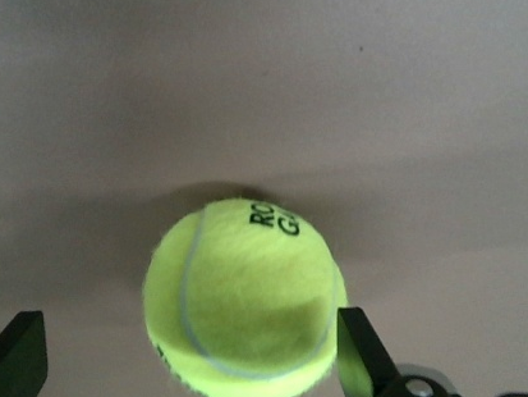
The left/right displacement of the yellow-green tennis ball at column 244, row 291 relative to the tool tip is 17 millimetres right.
